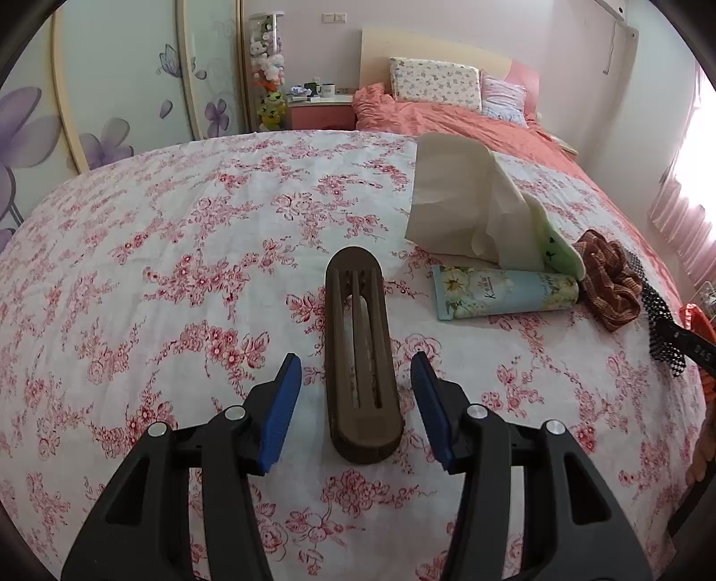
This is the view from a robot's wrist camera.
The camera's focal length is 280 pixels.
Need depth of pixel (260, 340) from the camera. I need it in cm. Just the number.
13.4

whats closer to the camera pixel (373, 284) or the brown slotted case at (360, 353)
brown slotted case at (360, 353)

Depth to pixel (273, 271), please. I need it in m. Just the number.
0.165

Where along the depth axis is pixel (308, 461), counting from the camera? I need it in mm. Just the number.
99

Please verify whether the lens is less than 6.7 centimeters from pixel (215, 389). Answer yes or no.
no

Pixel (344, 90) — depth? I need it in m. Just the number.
1.658

